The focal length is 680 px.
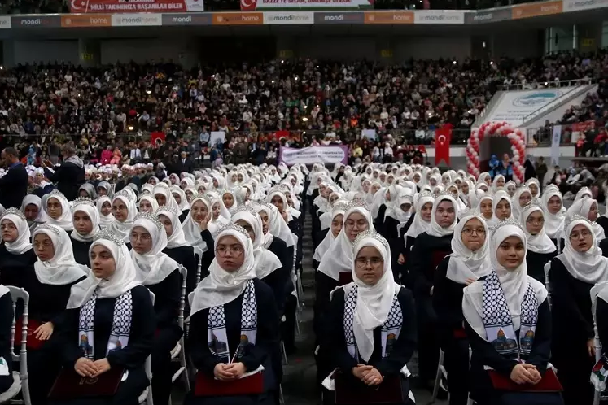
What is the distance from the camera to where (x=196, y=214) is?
729cm

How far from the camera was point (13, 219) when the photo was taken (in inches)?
210

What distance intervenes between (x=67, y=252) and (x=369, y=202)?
21.0 feet

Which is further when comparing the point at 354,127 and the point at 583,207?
the point at 354,127

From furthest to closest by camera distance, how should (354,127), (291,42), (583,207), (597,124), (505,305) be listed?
(291,42) > (354,127) > (597,124) > (583,207) > (505,305)

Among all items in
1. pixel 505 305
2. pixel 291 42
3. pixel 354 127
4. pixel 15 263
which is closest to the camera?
pixel 505 305

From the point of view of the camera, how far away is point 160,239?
5071 millimetres

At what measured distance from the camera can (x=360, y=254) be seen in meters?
3.70

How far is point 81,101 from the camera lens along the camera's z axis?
28218mm

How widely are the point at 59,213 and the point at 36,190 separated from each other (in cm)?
289

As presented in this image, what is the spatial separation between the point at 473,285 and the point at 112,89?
89.6 feet

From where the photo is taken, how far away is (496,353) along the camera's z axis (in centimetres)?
359

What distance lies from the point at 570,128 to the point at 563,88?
579 centimetres

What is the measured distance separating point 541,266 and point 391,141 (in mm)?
18654

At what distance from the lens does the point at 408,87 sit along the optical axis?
96.9 ft

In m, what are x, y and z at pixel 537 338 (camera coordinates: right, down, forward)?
(1.29, 0.75, 3.67)

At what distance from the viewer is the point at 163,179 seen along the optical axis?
13.6 meters

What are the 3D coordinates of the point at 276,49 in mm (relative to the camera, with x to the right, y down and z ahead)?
(-1307, -7331, 33099)

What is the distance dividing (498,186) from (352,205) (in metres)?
4.78

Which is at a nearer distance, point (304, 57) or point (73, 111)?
point (73, 111)

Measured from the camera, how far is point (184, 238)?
6615 millimetres

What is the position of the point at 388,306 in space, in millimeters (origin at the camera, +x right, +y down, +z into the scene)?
(464, 569, 3677)

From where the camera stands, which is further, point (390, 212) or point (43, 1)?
point (43, 1)
